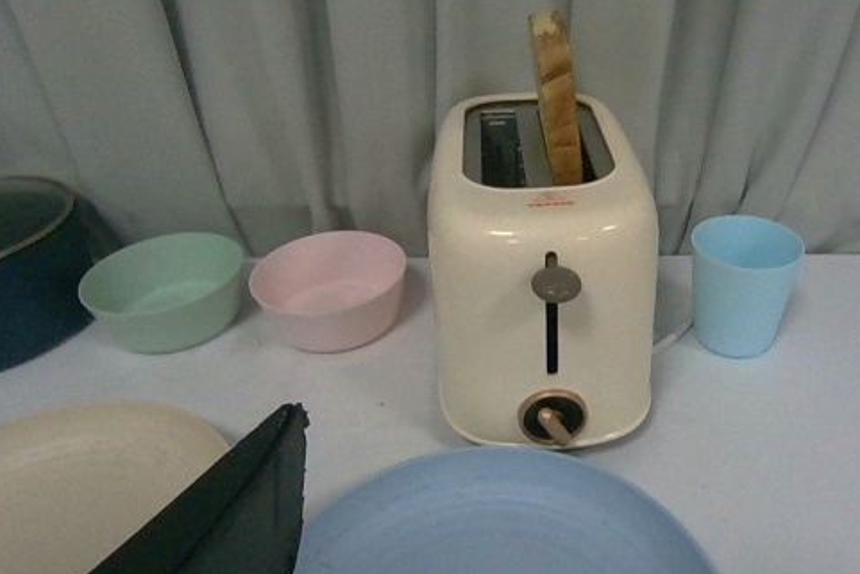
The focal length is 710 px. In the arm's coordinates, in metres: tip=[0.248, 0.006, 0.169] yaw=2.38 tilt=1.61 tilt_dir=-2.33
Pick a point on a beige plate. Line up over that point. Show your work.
Beige plate: at (47, 490)
Spot straight below the gripper: below the picture
Gap right in the picture ~ -0.286 m
Gap up in the picture ~ 0.218 m
Picture right, in the arm's axes = (cos(yaw), sin(yaw)) = (cos(2.38), sin(2.38)) = (-0.724, 0.690)
Picture up, in the arm's axes = (-sin(yaw), cos(yaw)) = (-0.690, -0.724)
Move = gap right * picture right + gap up * picture up = -0.286 * (-0.724, 0.690) + 0.218 * (-0.690, -0.724) = (0.057, -0.355) m
Goal = tip + move = (0.248, 0.006) + (0.057, -0.355) = (0.305, -0.349) m
Distance to move = sqrt(0.057**2 + (-0.355)**2) = 0.360 m
Lined up already (within 0.02 m)? 0.360 >= 0.02, so no
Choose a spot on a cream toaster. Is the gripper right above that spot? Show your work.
Cream toaster: at (542, 267)
Spot straight below the gripper: below the picture
Gap right in the picture ~ 0.004 m
Gap up in the picture ~ 0.235 m
Picture right, in the arm's axes = (cos(yaw), sin(yaw)) = (cos(2.38), sin(2.38)) = (-0.724, 0.690)
Picture up, in the arm's axes = (-sin(yaw), cos(yaw)) = (-0.690, -0.724)
Move = gap right * picture right + gap up * picture up = 0.004 * (-0.724, 0.690) + 0.235 * (-0.690, -0.724) = (-0.165, -0.167) m
Goal = tip + move = (0.248, 0.006) + (-0.165, -0.167) = (0.083, -0.161) m
Distance to move = sqrt((-0.165)**2 + (-0.167)**2) = 0.235 m
Lined up (within 0.02 m)? 0.235 >= 0.02, so no
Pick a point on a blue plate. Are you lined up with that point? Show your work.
Blue plate: at (471, 557)
Spot straight below the gripper: below the picture
Gap right in the picture ~ -0.036 m
Gap up in the picture ~ 0.173 m
Picture right, in the arm's axes = (cos(yaw), sin(yaw)) = (cos(2.38), sin(2.38)) = (-0.724, 0.690)
Picture up, in the arm's axes = (-sin(yaw), cos(yaw)) = (-0.690, -0.724)
Move = gap right * picture right + gap up * picture up = -0.036 * (-0.724, 0.690) + 0.173 * (-0.690, -0.724) = (-0.093, -0.150) m
Goal = tip + move = (0.248, 0.006) + (-0.093, -0.150) = (0.155, -0.144) m
Distance to move = sqrt((-0.093)**2 + (-0.150)**2) = 0.176 m
Lined up (within 0.02 m)? 0.176 >= 0.02, so no
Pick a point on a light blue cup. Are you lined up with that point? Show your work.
Light blue cup: at (742, 324)
Spot straight below the gripper: below the picture
Gap right in the picture ~ 0.144 m
Gap up in the picture ~ 0.333 m
Picture right, in the arm's axes = (cos(yaw), sin(yaw)) = (cos(2.38), sin(2.38)) = (-0.724, 0.690)
Picture up, in the arm's axes = (-sin(yaw), cos(yaw)) = (-0.690, -0.724)
Move = gap right * picture right + gap up * picture up = 0.144 * (-0.724, 0.690) + 0.333 * (-0.690, -0.724) = (-0.334, -0.142) m
Goal = tip + move = (0.248, 0.006) + (-0.334, -0.142) = (-0.086, -0.136) m
Distance to move = sqrt((-0.334)**2 + (-0.142)**2) = 0.363 m
Lined up (within 0.02 m)? 0.363 >= 0.02, so no
